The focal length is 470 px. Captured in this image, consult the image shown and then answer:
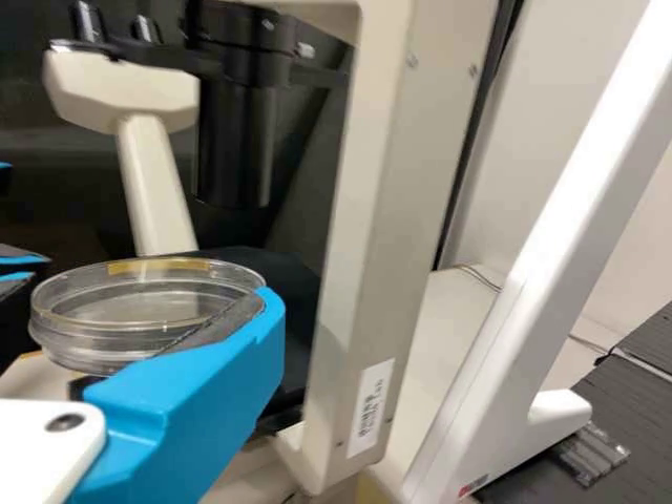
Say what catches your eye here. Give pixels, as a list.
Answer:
- clear petri dish (83, 314)

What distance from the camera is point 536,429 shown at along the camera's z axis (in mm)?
248

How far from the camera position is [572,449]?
0.916 ft
